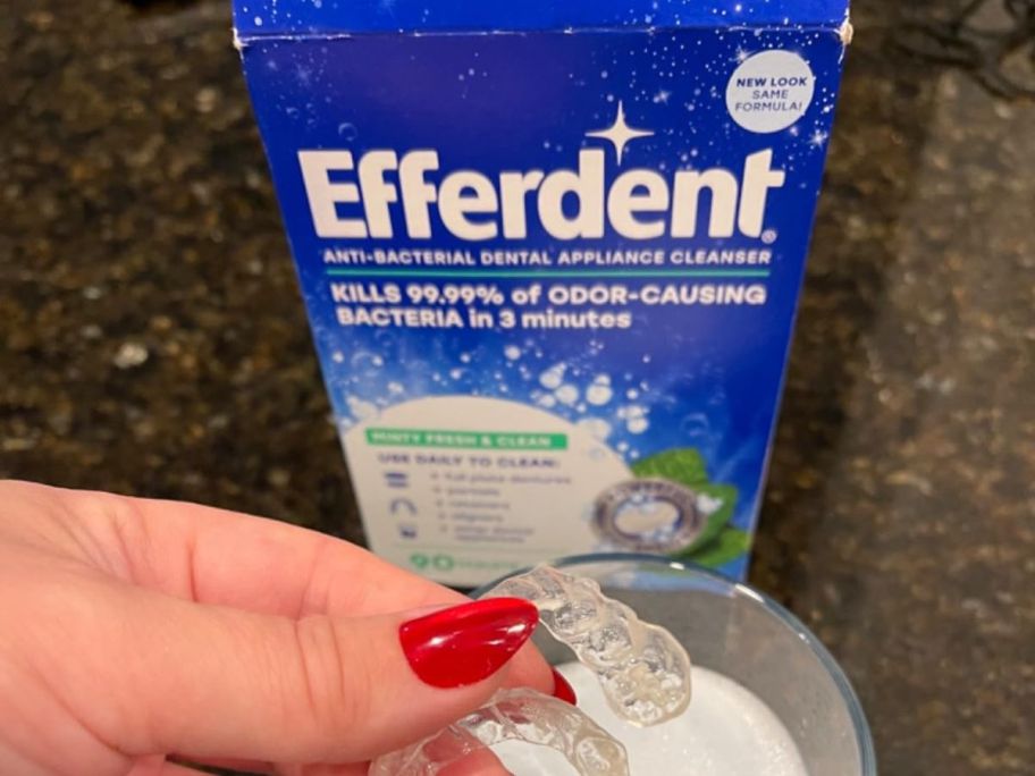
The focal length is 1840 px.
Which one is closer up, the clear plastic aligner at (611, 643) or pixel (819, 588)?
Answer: The clear plastic aligner at (611, 643).
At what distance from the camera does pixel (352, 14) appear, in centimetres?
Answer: 24 centimetres.
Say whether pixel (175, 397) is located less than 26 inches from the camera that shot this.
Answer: Yes.
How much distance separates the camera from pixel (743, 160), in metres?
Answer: 0.25 metres.
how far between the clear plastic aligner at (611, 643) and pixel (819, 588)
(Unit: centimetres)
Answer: 6 centimetres.
